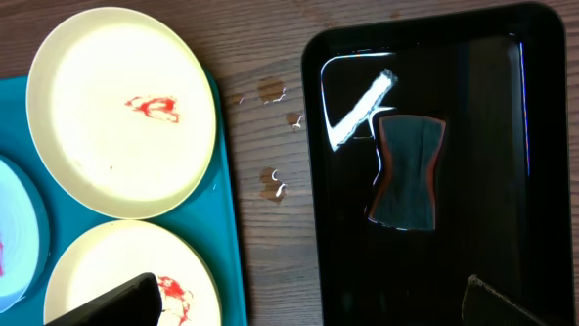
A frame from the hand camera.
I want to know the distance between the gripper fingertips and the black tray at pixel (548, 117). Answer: About 9.6in.
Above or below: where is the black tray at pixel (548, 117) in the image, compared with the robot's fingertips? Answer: Above.
